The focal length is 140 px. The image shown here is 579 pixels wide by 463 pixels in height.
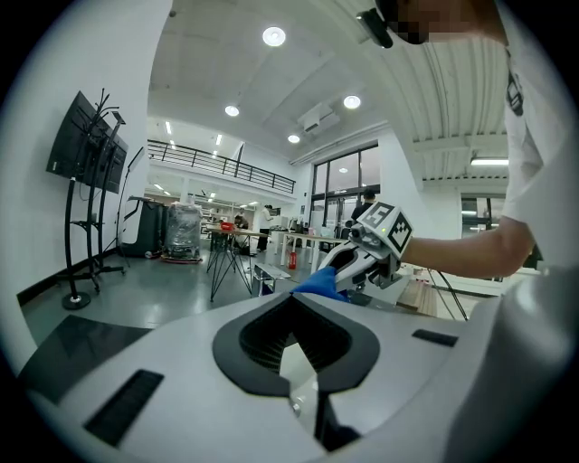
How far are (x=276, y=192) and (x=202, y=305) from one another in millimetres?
6056

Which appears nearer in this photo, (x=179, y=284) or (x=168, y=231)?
(x=179, y=284)

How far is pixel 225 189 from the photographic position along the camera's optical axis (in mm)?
5543

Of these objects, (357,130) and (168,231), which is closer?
(168,231)

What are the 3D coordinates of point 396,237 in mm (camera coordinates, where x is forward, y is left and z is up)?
(187, -172, -16)

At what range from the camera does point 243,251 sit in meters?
3.521

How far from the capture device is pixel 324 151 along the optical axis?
18.903 feet

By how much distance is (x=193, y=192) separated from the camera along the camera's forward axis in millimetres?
5608

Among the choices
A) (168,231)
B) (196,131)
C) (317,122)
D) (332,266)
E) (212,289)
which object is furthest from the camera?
(196,131)

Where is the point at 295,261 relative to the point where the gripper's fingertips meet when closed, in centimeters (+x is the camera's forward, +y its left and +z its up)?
(268.2, -10.6, -66.1)

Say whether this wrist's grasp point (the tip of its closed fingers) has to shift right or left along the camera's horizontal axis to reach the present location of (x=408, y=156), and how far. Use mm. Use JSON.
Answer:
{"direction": "right", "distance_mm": 2118}

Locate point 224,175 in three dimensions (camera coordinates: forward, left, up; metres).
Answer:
(5.089, 2.666, 2.128)

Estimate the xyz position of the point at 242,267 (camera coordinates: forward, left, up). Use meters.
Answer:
(2.436, 0.902, -0.747)

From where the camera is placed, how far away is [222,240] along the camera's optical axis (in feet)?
12.095

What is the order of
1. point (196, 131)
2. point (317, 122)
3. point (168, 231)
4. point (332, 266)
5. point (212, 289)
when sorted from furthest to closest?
point (196, 131) > point (317, 122) > point (168, 231) > point (212, 289) > point (332, 266)

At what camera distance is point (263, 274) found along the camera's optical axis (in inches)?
10.78

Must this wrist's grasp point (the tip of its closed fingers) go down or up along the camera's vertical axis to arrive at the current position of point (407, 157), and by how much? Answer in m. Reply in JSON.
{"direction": "up", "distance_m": 1.323}

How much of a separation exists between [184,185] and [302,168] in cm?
568.7

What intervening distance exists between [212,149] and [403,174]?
906.0cm

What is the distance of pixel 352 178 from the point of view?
16.760 feet

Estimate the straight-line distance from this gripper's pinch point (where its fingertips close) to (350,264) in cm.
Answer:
15.1

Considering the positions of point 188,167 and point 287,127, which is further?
point 287,127

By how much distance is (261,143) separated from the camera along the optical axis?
5.916 meters

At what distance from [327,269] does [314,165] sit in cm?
740.7

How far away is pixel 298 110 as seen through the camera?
4.555 metres

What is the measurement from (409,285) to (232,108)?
7255 millimetres

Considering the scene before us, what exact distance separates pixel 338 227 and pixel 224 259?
4432 millimetres
